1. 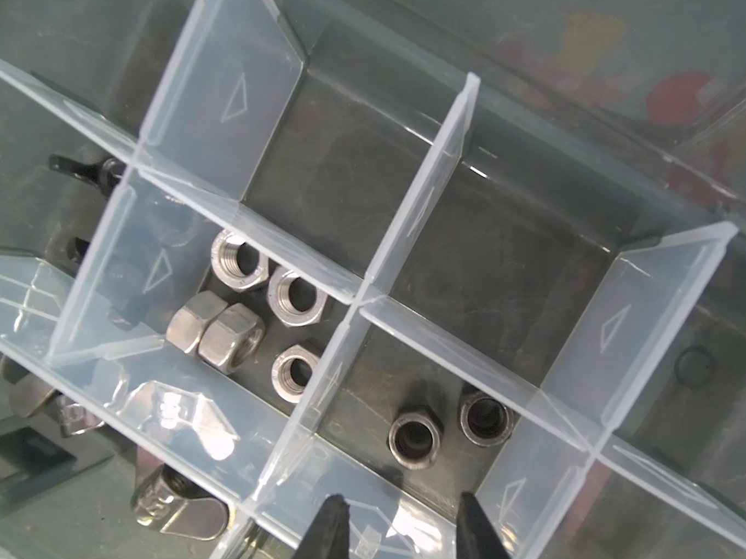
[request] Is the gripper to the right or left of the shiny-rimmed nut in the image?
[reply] right
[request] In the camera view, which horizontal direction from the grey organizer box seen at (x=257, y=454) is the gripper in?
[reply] right
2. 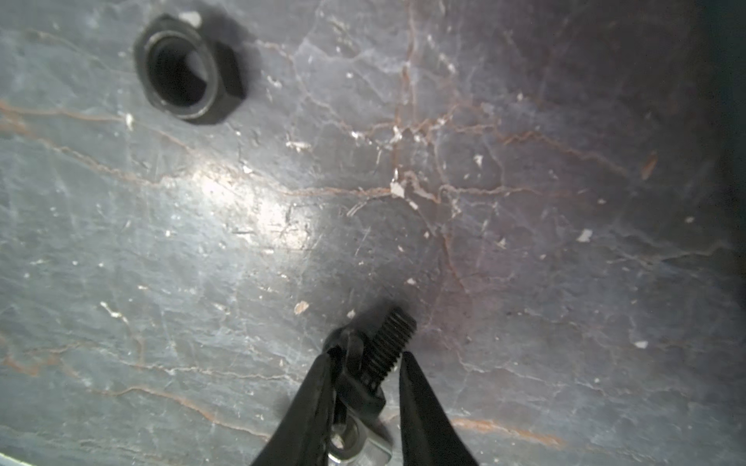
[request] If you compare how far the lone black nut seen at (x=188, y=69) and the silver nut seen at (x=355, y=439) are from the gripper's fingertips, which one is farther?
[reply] lone black nut
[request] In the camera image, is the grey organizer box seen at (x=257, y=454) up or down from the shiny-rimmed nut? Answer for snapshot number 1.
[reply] down
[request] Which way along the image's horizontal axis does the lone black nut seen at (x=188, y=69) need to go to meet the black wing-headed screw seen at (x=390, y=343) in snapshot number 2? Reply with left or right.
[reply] right
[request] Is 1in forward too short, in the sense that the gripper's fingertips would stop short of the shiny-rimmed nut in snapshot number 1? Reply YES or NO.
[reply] YES
